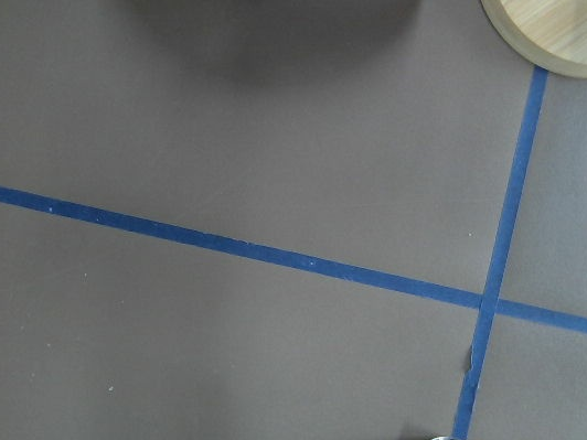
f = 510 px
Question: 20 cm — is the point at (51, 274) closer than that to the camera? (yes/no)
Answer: no

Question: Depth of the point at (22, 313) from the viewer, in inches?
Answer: Its depth is about 12.5 in.

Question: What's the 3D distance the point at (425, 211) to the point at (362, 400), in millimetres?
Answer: I get 129 mm.

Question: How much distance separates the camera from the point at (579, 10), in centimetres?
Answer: It's 32.7 cm away.

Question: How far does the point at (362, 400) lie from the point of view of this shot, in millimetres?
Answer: 332 mm, roughly.

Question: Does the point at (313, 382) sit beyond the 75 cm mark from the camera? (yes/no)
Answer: no

